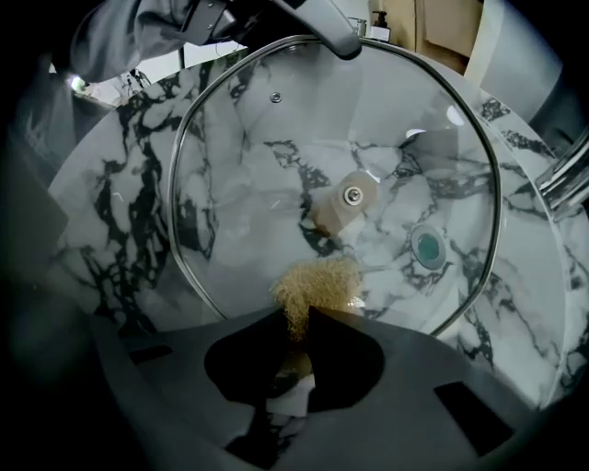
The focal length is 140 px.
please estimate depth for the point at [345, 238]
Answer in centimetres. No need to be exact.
15 centimetres

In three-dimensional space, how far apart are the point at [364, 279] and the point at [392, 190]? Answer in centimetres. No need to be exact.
14 centimetres

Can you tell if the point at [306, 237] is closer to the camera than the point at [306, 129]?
yes

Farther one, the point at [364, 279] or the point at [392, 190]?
the point at [392, 190]

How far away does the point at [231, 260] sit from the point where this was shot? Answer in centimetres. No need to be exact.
16 centimetres

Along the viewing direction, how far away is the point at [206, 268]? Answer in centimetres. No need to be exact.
15 centimetres

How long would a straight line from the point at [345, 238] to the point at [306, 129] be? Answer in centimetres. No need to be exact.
21 centimetres

